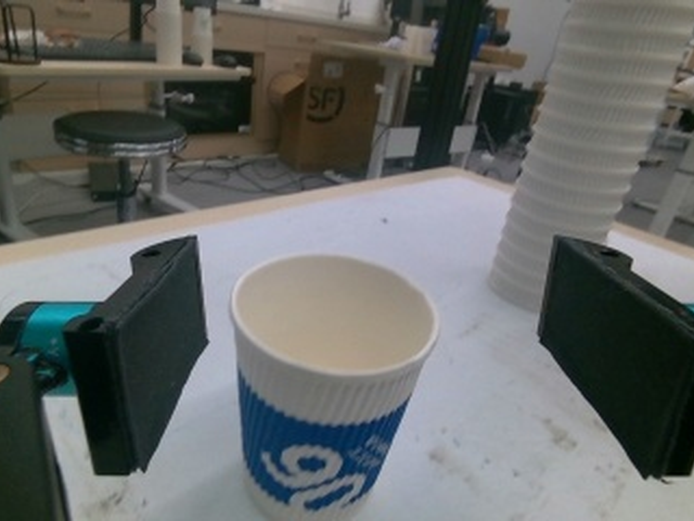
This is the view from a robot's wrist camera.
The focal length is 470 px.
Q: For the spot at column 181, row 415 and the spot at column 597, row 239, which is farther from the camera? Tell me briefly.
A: The more distant is the spot at column 597, row 239.
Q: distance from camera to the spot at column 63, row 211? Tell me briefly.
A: Depth: 187.9 cm.
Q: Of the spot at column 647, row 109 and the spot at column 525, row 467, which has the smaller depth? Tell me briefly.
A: The spot at column 525, row 467 is closest.
